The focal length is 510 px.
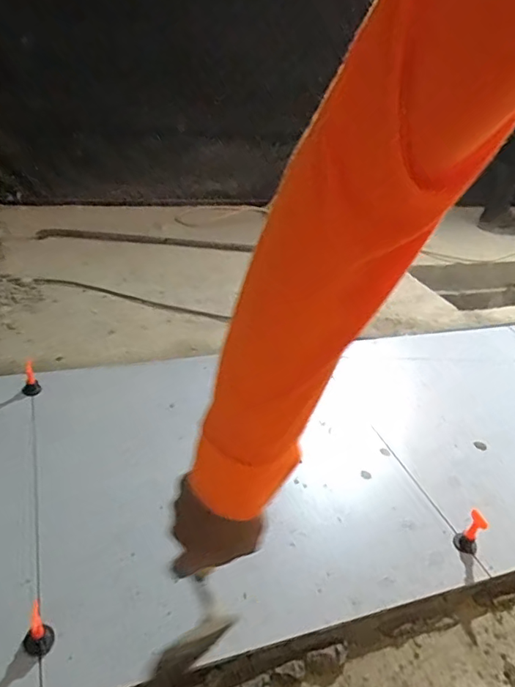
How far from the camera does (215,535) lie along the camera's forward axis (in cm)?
47.9

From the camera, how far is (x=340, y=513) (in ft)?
2.660

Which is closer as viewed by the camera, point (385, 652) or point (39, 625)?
point (39, 625)

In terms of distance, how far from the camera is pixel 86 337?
3.850 feet

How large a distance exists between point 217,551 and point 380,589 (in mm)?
344

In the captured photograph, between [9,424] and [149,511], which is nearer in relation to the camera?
[149,511]

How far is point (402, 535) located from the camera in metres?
0.795

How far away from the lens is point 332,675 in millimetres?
627

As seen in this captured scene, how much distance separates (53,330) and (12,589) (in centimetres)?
65.3

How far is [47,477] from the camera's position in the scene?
2.604 ft

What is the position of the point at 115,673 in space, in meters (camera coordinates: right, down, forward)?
(-0.158, 0.365, 0.564)

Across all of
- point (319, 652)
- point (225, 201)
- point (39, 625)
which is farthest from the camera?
point (225, 201)

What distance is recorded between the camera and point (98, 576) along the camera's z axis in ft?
2.157

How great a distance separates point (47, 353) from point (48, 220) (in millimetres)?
747

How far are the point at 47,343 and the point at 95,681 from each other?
0.729 meters

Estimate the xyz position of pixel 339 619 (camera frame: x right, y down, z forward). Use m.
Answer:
(0.103, 0.351, 0.663)

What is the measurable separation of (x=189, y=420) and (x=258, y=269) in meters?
0.625

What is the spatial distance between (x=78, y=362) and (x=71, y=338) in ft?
0.343

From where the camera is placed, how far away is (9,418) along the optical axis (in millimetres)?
874

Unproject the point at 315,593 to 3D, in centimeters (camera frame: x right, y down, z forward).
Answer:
(7.6, 33.2, 68.9)

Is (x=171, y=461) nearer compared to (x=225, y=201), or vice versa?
(x=171, y=461)

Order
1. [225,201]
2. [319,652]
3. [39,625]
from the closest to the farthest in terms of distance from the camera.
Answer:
[39,625] → [319,652] → [225,201]

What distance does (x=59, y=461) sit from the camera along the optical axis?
0.827 meters
